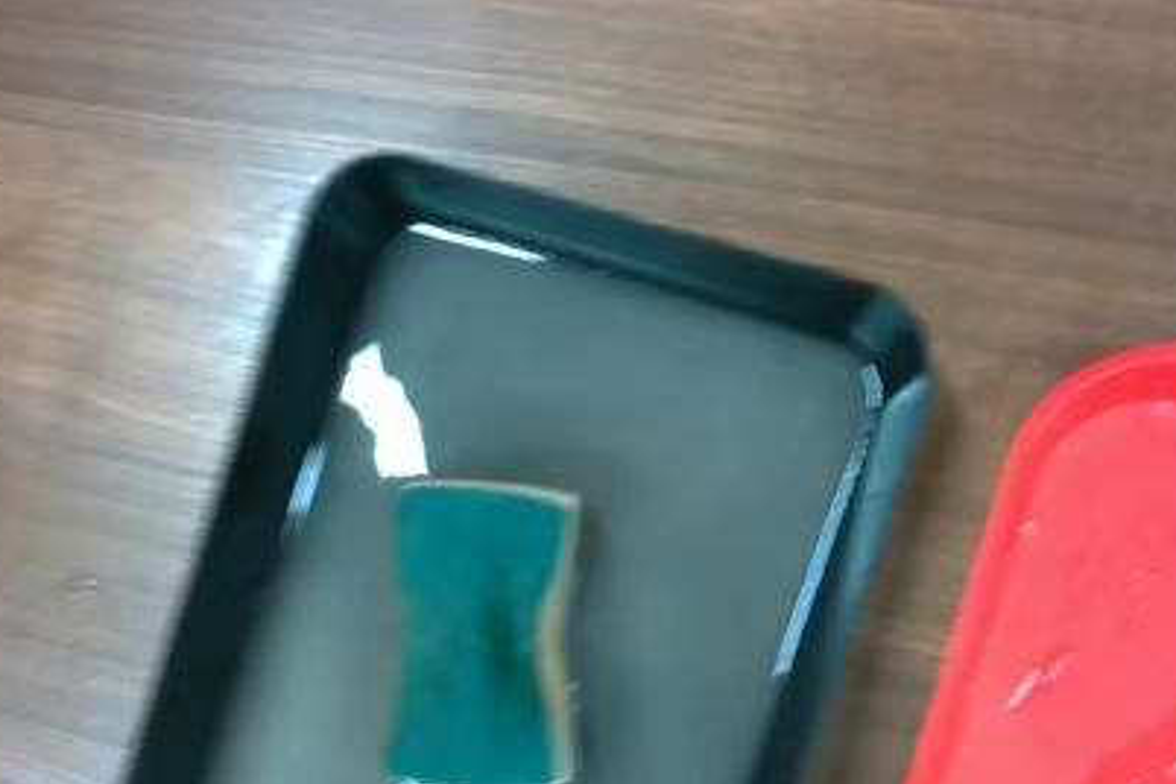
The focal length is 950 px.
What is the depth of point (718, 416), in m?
0.301
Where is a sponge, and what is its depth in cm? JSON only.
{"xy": [484, 738], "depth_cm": 27.6}
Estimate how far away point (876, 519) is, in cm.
26.9
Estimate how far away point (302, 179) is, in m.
0.328
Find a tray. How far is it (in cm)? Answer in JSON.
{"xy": [528, 343], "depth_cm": 31.0}
